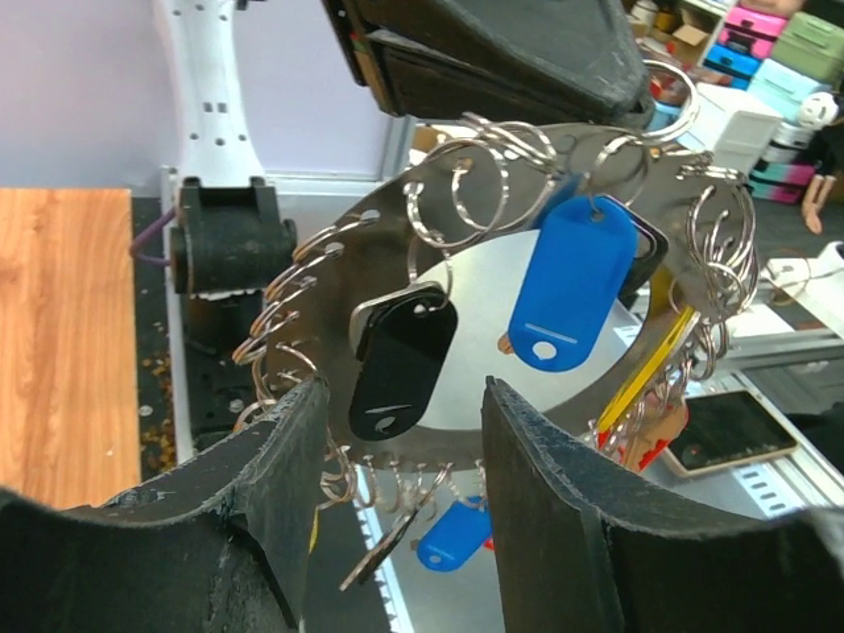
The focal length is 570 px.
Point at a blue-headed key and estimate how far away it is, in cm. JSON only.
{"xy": [583, 253], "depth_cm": 12.6}
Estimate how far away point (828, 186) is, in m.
3.438
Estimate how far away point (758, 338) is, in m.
0.664
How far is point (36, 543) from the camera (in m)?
0.036
